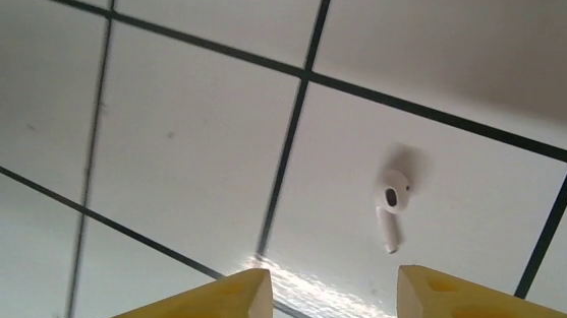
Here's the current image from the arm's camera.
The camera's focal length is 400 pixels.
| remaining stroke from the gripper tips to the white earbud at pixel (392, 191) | 0.049 m |
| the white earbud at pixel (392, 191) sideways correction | 0.021 m right |
